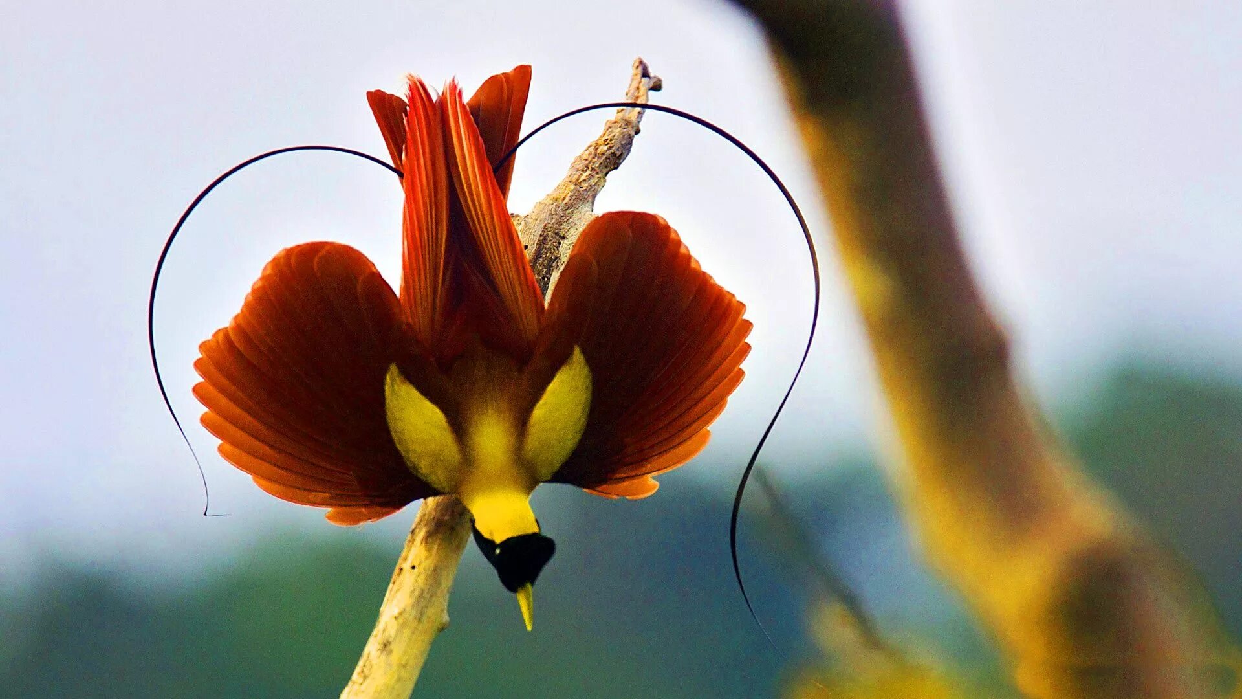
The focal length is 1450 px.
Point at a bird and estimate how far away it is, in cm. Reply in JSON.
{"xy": [472, 349], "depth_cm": 91.6}
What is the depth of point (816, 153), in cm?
69.9
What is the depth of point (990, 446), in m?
0.748
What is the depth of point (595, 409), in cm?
93.0
